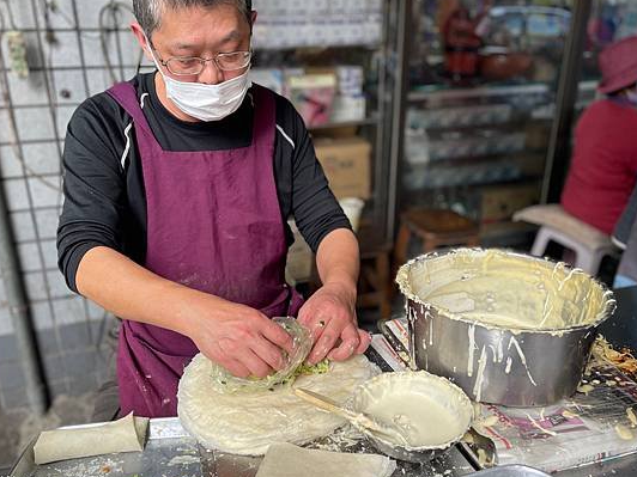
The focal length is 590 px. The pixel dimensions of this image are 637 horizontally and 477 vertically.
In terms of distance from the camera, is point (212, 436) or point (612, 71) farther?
point (612, 71)

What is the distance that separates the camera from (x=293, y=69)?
3.46 m

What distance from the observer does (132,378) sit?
5.49 ft

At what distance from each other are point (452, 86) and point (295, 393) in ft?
11.2

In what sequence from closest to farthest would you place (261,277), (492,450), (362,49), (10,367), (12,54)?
(492,450) → (261,277) → (12,54) → (10,367) → (362,49)

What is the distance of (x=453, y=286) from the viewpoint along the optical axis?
157 cm

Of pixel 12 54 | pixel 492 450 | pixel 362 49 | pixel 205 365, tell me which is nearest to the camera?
pixel 492 450

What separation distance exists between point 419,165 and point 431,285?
113 inches

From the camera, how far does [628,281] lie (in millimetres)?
2629

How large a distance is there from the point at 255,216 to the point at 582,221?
2.54 meters

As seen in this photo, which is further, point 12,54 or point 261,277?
point 12,54

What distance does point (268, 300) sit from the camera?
180 centimetres

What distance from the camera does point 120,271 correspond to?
1330 mm

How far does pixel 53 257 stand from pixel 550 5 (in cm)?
373

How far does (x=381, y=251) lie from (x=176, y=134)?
2.36 m

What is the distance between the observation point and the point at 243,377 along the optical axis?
50.6 inches

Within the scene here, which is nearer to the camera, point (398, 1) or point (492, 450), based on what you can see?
point (492, 450)

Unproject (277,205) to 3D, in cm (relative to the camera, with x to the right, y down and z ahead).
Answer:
(-12, -10, 173)

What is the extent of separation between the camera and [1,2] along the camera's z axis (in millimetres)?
2553

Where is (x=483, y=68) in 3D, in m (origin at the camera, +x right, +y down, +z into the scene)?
(1.21, -1.25, 4.37)

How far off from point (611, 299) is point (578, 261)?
2341mm

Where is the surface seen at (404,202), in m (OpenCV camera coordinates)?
(0.63, -0.26, 4.37)

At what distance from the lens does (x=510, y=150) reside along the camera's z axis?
4.59m
